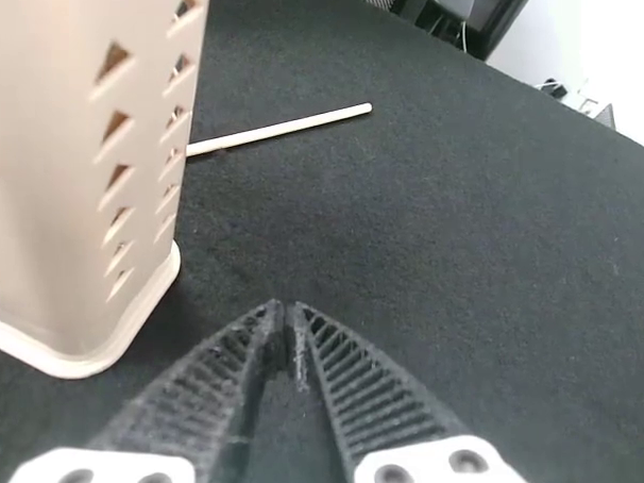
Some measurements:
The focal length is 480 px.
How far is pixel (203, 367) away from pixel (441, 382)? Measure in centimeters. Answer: roughly 14.2 centimeters
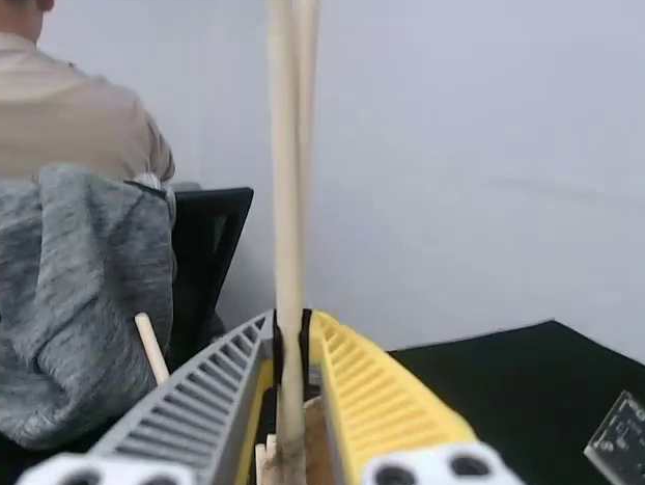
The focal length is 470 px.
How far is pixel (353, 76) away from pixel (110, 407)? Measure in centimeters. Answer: roughly 109.5 centimeters
